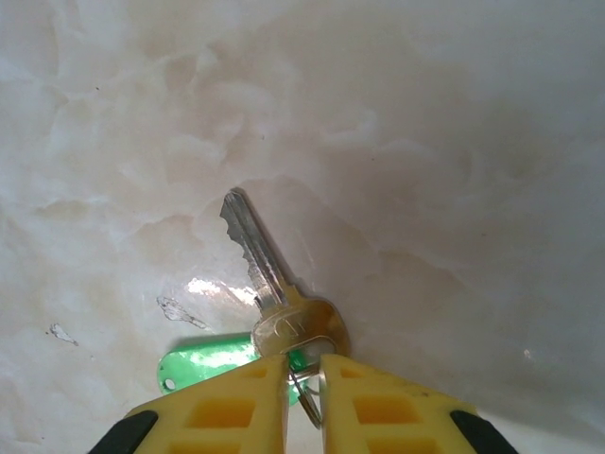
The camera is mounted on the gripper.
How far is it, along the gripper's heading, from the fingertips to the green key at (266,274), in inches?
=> About 0.6 in.
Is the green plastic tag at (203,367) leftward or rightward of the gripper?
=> Left.
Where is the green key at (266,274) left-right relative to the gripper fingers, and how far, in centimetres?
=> Left by 1.0 cm.
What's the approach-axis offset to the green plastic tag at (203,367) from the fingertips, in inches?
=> About 0.6 in.
